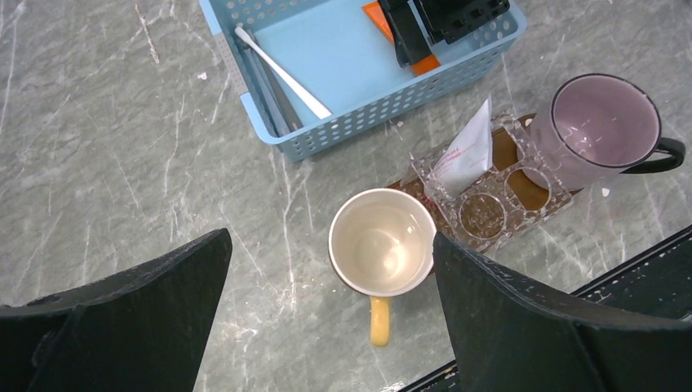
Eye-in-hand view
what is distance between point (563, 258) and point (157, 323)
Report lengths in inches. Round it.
16 in.
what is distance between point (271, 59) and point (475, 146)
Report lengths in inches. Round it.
12 in.
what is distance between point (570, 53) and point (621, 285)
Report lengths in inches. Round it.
11 in.
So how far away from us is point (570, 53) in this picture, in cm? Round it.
44 cm.
